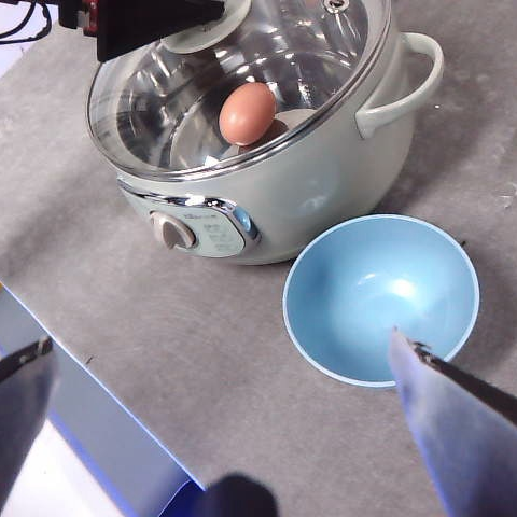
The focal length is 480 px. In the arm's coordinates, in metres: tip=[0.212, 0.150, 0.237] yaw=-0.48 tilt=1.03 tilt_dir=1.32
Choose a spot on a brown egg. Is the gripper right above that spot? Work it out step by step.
Brown egg: pixel (247, 113)
Where the gripper would land: (349, 498)
Offset right in the picture ≈ -0.033 m
Offset up in the picture ≈ 0.273 m
Picture right, in the arm's axes = (cos(yaw), sin(yaw)) = (cos(-0.48), sin(-0.48)) = (0.887, -0.462)
Picture up, in the arm's axes = (-sin(yaw), cos(yaw)) = (0.462, 0.887)
Move = offset right · picture right + offset up · picture up = -0.033 · (0.887, -0.462) + 0.273 · (0.462, 0.887) = (0.097, 0.257) m
New position = tip + move = (0.212, 0.150) + (0.097, 0.257) = (0.309, 0.407) m
Length of the move = √(0.097² + 0.257²) = 0.275 m
Lined up (within 0.02 m)? 0.275 ≥ 0.02, so no
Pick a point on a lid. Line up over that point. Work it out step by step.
Lid: pixel (156, 99)
Where the gripper would land: (349, 498)
Offset right in the picture ≈ -0.120 m
Offset up in the picture ≈ 0.325 m
Picture right, in the arm's axes = (cos(yaw), sin(yaw)) = (cos(-0.48), sin(-0.48)) = (0.887, -0.462)
Picture up, in the arm's axes = (-sin(yaw), cos(yaw)) = (0.462, 0.887)
Move = offset right · picture right + offset up · picture up = -0.120 · (0.887, -0.462) + 0.325 · (0.462, 0.887) = (0.044, 0.344) m
New position = tip + move = (0.212, 0.150) + (0.044, 0.344) = (0.256, 0.494) m
Length of the move = √(0.044² + 0.344²) = 0.347 m
Lined up already (within 0.02 m)? 0.347 ≥ 0.02, so no
